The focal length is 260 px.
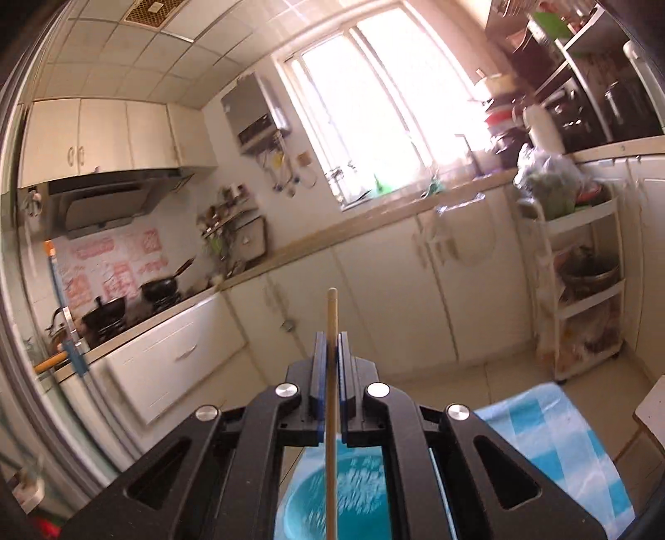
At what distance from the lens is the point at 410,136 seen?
1312mm

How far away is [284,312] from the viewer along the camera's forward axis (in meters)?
1.243

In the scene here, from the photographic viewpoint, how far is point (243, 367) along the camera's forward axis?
4.448 feet

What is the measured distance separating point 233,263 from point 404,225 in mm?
1305

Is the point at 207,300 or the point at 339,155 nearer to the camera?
the point at 207,300

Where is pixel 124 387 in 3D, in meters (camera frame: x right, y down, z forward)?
(-0.826, 0.436, 0.695)

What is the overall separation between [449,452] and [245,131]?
182.4cm

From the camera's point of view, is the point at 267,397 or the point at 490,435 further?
the point at 267,397

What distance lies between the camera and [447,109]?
1.184 meters

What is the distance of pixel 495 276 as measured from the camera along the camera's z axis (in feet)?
2.746

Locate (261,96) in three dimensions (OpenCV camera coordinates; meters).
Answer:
(-0.461, -1.186, 1.317)

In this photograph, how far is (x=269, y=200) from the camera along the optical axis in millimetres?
1701

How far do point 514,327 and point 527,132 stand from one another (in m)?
0.857

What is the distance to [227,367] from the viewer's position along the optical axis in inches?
49.12

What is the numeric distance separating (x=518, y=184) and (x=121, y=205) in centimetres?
200.7

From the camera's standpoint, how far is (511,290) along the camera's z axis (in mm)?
826

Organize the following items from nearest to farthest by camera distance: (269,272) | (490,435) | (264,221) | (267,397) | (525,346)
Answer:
(490,435), (267,397), (525,346), (269,272), (264,221)

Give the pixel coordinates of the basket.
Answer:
(358, 499)
